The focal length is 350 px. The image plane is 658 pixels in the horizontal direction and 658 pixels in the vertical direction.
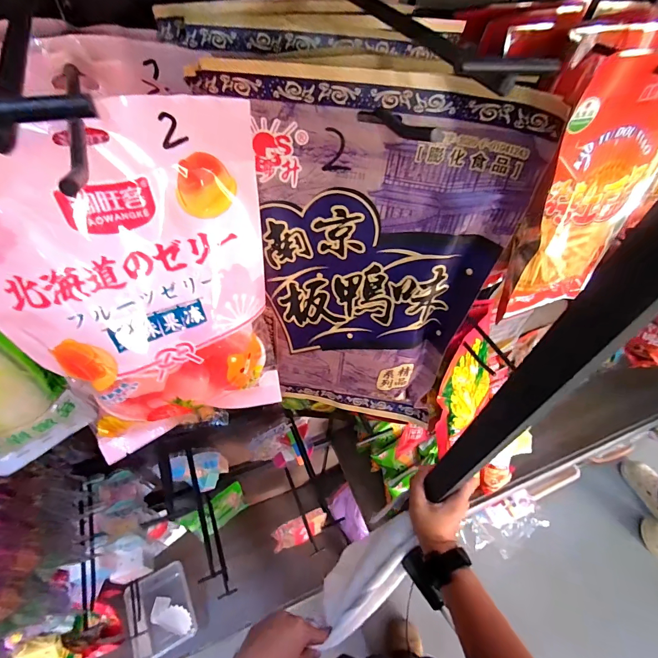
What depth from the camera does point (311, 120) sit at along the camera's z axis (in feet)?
0.636

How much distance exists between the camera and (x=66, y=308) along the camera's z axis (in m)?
0.188

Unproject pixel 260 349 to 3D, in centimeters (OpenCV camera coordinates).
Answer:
(-5.9, 1.8, 29.7)

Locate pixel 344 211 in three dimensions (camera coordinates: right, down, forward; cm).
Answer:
(1.0, -7.6, 22.5)

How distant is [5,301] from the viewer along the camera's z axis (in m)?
0.179

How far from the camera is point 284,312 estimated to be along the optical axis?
27.6cm

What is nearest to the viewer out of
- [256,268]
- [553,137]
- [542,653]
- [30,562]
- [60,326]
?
[553,137]

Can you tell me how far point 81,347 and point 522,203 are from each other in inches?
10.44

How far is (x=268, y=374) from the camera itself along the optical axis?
320 millimetres

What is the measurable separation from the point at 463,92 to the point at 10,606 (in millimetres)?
562

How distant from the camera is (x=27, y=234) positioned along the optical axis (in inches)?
6.66

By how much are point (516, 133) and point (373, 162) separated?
0.242 feet

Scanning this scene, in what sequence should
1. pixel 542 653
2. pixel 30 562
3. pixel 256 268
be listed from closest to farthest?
pixel 256 268 < pixel 30 562 < pixel 542 653

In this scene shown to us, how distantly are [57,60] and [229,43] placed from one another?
96 millimetres

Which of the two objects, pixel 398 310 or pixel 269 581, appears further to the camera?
pixel 269 581

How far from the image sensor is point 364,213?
22.5cm

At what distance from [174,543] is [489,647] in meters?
0.892

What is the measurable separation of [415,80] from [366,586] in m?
0.569

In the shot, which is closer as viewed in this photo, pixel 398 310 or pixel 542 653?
pixel 398 310

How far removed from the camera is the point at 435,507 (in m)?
0.448

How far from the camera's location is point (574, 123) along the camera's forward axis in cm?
26.2

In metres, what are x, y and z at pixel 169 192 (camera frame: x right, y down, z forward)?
(-0.089, -0.076, 0.194)
